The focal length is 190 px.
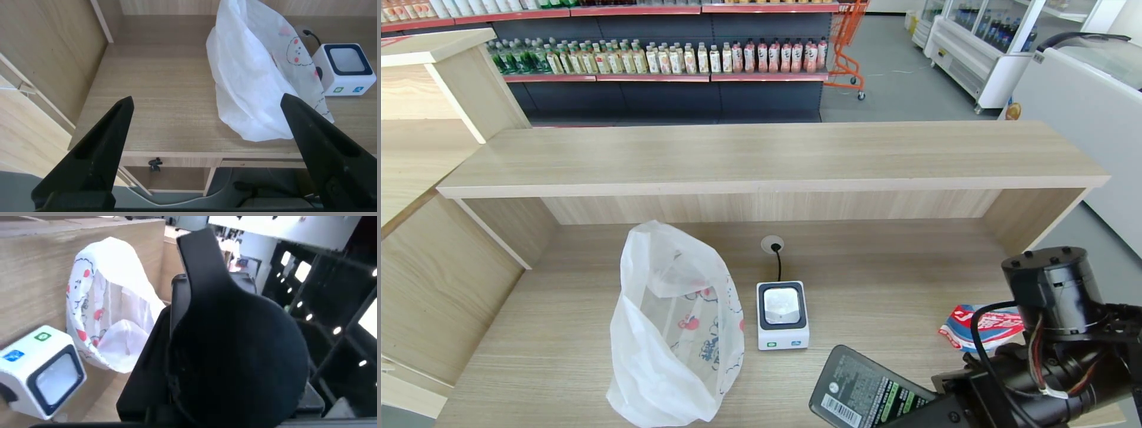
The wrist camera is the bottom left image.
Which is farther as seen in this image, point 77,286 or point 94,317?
point 94,317

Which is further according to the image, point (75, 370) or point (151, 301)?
point (151, 301)

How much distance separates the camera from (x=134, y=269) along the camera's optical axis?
398mm

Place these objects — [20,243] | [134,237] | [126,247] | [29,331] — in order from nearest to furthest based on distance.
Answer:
[20,243] < [29,331] < [126,247] < [134,237]

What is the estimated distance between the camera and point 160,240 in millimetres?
719

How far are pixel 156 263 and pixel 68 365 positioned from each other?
53.3cm

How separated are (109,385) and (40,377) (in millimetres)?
374

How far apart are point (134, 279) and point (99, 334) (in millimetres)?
197

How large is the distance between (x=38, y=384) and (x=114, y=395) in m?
0.354

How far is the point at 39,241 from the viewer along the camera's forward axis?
0.899ft

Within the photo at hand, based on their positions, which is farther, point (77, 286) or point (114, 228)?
point (114, 228)

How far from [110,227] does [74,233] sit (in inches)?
4.09

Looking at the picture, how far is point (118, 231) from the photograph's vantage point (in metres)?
0.443

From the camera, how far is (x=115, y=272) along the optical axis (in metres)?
0.353

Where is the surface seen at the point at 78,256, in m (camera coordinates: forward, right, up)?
(0.320, -0.182, 0.109)

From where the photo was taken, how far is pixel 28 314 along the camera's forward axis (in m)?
0.289

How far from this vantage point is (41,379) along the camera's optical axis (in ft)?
0.897

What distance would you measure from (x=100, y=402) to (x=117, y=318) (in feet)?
0.840

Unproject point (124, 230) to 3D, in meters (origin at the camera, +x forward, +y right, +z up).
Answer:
(0.468, -0.155, 0.222)

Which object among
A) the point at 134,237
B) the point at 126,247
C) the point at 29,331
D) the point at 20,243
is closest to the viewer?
the point at 20,243

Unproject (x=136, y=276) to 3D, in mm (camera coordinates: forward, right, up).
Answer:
(395, -105, 92)

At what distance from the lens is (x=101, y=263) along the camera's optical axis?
32.1cm

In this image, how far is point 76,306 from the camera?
32.6 cm
